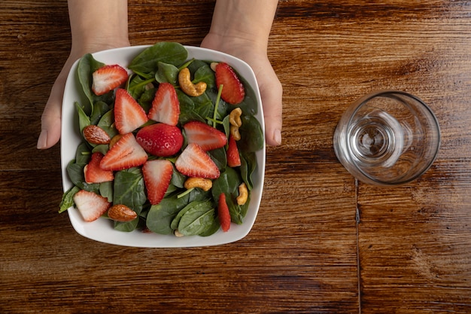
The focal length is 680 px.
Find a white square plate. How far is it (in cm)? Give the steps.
Pixel: (136, 236)
Edge pixels: (71, 68), (226, 242)
Apparent span = √((226 - 71)² + (242 - 68)²) = 233 px
Physical span ≈ 20.5 cm
Distance from the camera = focal length · physical span / apparent span = 680 · 20.5 / 233 = 59.8 cm
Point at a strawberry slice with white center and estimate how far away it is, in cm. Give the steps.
Pixel: (124, 154)
Edge pixels: (100, 166), (141, 147)
Apparent span = √((141 - 100)² + (166 - 147)²) = 45 px
Physical span ≈ 3.9 cm
Distance from the camera = focal length · physical span / apparent span = 680 · 3.9 / 45 = 58.9 cm
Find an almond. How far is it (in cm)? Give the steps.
Pixel: (121, 213)
Edge pixels: (107, 211), (137, 215)
Apparent span = √((137 - 107)² + (215 - 211)²) = 30 px
Physical span ≈ 2.5 cm
Distance from the camera = focal length · physical span / apparent span = 680 · 2.5 / 30 = 56.7 cm
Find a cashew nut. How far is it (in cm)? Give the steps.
Pixel: (189, 85)
Edge pixels: (178, 73), (202, 94)
Apparent span = √((202 - 178)² + (94 - 73)²) = 32 px
Physical span ≈ 2.7 cm
Distance from the camera = focal length · physical span / apparent span = 680 · 2.7 / 32 = 57.4 cm
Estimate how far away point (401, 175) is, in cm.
66.9
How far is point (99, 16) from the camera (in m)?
0.653
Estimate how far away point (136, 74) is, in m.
0.603
